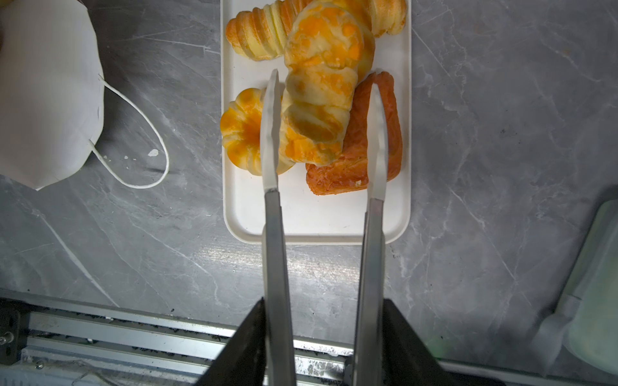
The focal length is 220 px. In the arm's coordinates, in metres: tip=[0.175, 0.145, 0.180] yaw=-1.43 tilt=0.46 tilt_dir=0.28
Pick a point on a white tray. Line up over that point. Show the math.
White tray: pixel (318, 217)
Where the gripper would land: (330, 229)
Gap right in the image: about -0.014 m
Gap up in the image: about 0.014 m
Image right, in the arm's axes = (cos(yaw), sin(yaw)) = (cos(-1.43), sin(-1.43)) = (0.140, -0.990)
Image up, in the arm's axes = (-sin(yaw), cos(yaw)) = (0.990, 0.140)
Move = gap right * image right + gap up * image up = -0.014 * (0.140, -0.990) + 0.014 * (0.990, 0.140) = (0.012, 0.016) m
Goal = tip + move = (0.175, 0.145) + (0.012, 0.016) = (0.187, 0.161) m
Length of the move = sqrt(0.012^2 + 0.016^2) = 0.02000 m
Lined up to begin with (within 0.02 m)? 0.02000 >= 0.02, so no
